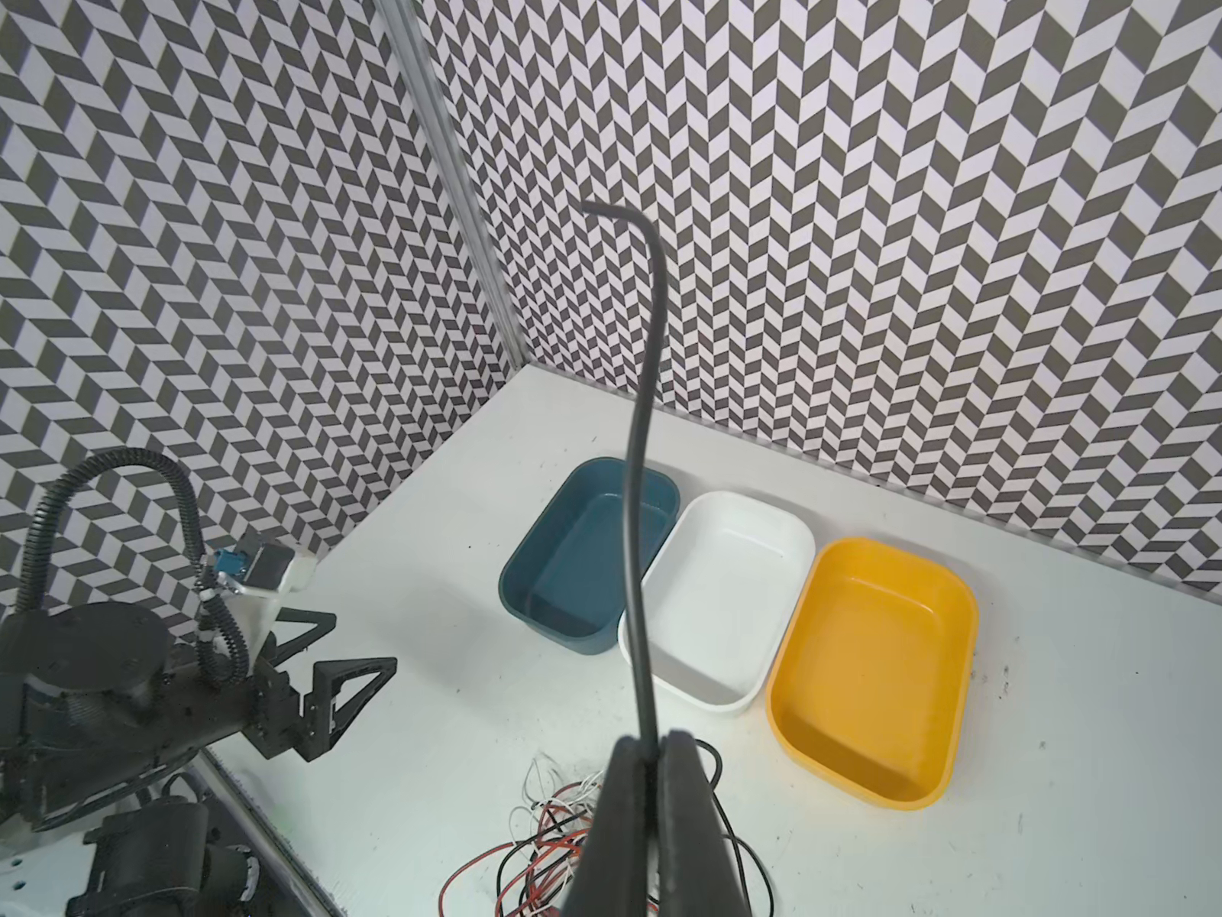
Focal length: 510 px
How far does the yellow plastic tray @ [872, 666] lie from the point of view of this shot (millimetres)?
567
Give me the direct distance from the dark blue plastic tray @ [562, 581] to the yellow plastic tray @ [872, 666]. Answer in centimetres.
38.9
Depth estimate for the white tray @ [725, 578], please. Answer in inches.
26.2
